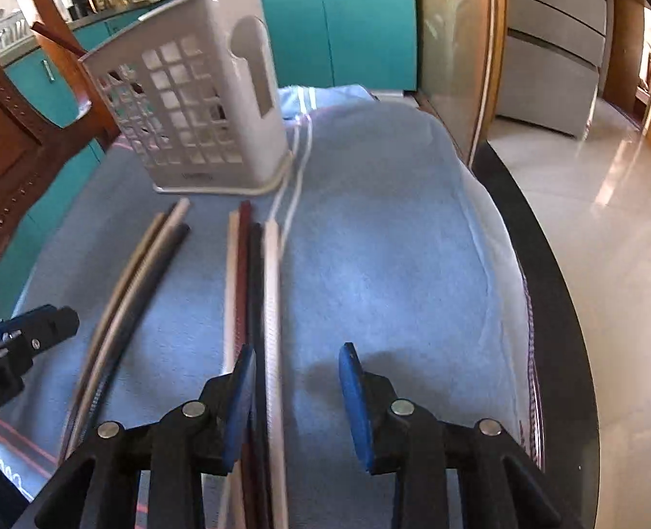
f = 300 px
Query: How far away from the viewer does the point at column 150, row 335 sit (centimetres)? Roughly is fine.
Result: Roughly 15 centimetres.
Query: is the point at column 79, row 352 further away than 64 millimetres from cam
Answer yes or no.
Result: Yes.
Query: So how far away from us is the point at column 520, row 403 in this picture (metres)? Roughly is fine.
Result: Roughly 0.11 metres.
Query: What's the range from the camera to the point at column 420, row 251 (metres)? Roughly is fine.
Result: Roughly 0.17 metres.
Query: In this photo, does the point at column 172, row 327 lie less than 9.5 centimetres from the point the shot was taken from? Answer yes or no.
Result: No.
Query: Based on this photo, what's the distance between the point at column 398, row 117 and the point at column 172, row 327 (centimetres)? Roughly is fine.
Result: Roughly 24 centimetres.
